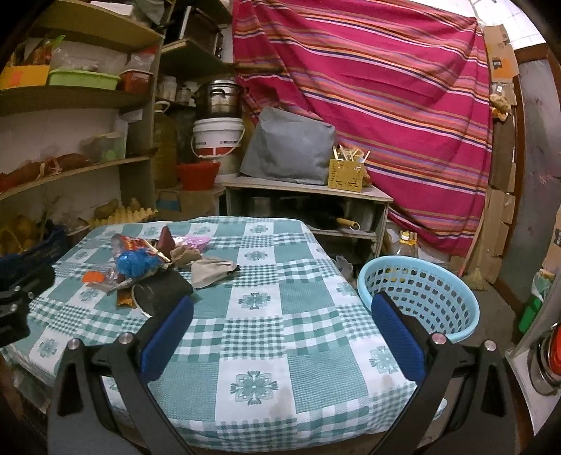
What distance separates the light blue basket near <421, 295> from the camera?
a. 14.8 centimeters b. 24.4 centimeters c. 40.5 centimeters d. 67.1 centimeters
c. 40.5 centimeters
How far is the point at <329, 89> from where the picture was taken?
a. 101.1 centimeters b. 150.2 centimeters c. 223.2 centimeters d. 331.6 centimeters
a. 101.1 centimeters
How do the point at <268, 246> and the point at <233, 186> compare, which is closer to the camera?
a. the point at <233, 186> b. the point at <268, 246>
b. the point at <268, 246>
I need to know: is the point at <177, 389> nearer the camera than the point at <160, 210> is?
a. Yes b. No
a. Yes
210 centimeters: is the point at <369, 141> farther than that from the camera?
a. Yes b. No
b. No
How much distance separates the camera from the point at <368, 91>?
a. 99.8 centimeters b. 189.8 centimeters
a. 99.8 centimeters
Length of the straight line joining the point at <369, 141> and the light blue basket near <421, 295>?
a. 46.1 centimeters b. 95.6 centimeters
b. 95.6 centimeters
